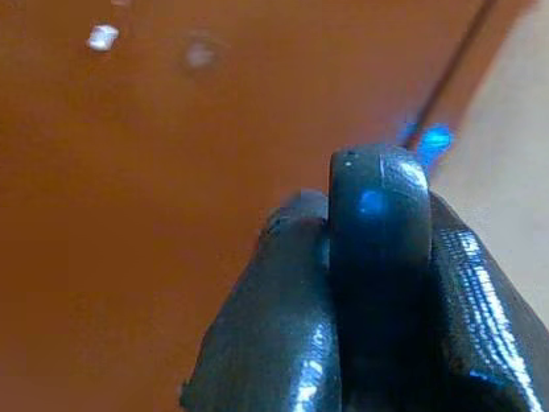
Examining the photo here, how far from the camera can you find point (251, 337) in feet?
0.203

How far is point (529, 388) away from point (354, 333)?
0.023 m

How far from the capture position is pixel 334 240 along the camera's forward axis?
6.9 centimetres

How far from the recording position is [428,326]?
6.7cm

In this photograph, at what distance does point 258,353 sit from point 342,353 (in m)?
0.018

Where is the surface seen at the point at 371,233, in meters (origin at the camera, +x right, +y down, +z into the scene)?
(0.013, 0.003, 0.068)

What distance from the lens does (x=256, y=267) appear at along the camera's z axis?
0.238ft

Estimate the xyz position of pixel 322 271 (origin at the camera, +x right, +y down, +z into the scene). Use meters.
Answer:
(0.006, 0.008, 0.069)

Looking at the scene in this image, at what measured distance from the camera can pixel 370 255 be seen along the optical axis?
0.069 meters

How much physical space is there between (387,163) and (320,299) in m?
0.020

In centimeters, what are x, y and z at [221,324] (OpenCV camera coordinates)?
(-0.6, 1.4, 6.7)

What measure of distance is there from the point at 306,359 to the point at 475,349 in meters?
0.019

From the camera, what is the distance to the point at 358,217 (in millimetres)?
68

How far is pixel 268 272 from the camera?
69 millimetres

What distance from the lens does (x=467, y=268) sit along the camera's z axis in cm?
6.6

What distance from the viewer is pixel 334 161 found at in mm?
74
